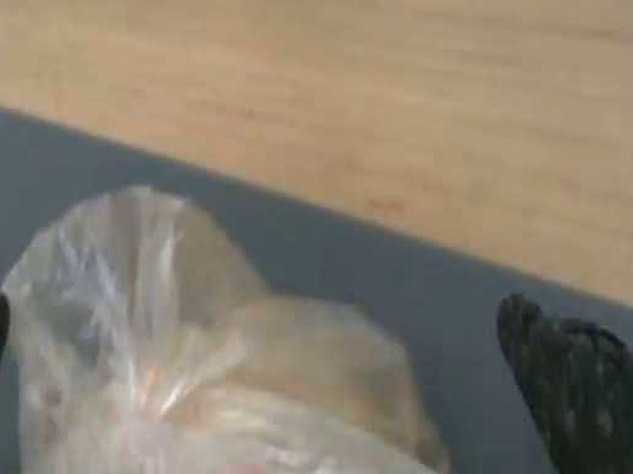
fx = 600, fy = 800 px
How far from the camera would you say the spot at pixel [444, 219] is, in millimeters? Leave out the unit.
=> 219
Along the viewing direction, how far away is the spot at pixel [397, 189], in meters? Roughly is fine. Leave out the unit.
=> 0.23
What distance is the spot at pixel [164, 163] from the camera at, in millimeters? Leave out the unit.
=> 221
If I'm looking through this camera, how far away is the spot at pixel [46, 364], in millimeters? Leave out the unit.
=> 142
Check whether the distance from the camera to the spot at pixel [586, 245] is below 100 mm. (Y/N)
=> N
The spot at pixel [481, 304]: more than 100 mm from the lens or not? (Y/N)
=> Y
